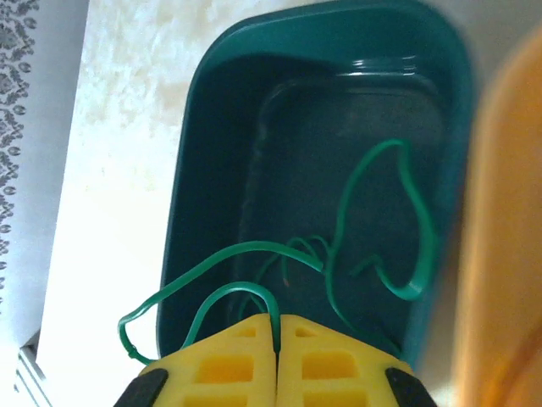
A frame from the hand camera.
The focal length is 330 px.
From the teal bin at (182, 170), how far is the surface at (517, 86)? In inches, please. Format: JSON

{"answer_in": 7.0}

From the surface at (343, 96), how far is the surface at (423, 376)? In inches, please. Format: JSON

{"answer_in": 7.0}

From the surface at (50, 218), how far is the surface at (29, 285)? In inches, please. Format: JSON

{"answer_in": 4.6}

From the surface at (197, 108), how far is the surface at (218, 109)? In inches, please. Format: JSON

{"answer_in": 0.6}

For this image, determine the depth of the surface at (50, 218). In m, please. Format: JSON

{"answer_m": 0.538}

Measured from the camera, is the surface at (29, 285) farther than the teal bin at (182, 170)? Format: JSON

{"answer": true}

